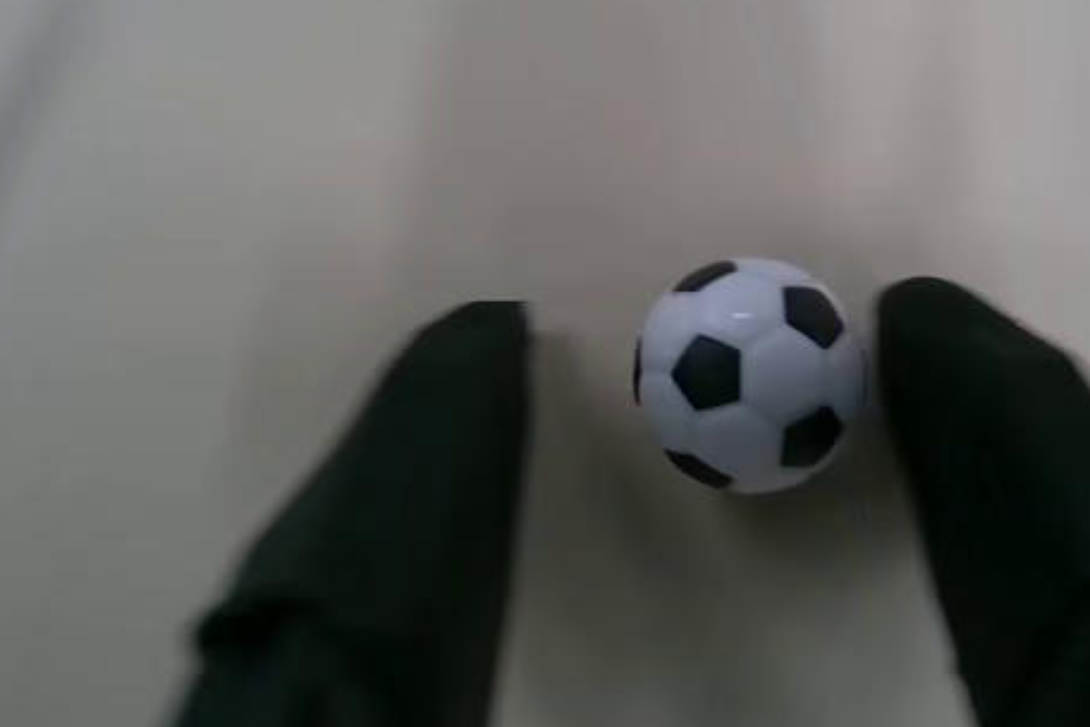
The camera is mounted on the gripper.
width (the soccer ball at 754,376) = 2.1 cm
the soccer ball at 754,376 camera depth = 8.5 cm
